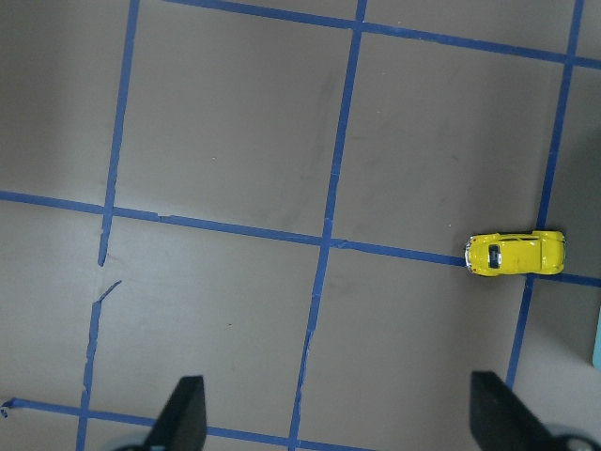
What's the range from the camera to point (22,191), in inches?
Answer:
It's roughly 19.2 inches from the lens.
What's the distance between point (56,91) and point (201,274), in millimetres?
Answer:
About 257 millimetres.
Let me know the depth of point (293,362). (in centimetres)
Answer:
Around 50.7 centimetres.
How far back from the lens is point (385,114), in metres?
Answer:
Point (385,114) sits about 0.485 metres away.
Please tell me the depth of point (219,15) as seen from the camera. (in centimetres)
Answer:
Somewhere near 47.6 centimetres.
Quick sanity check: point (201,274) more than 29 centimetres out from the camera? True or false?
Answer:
true
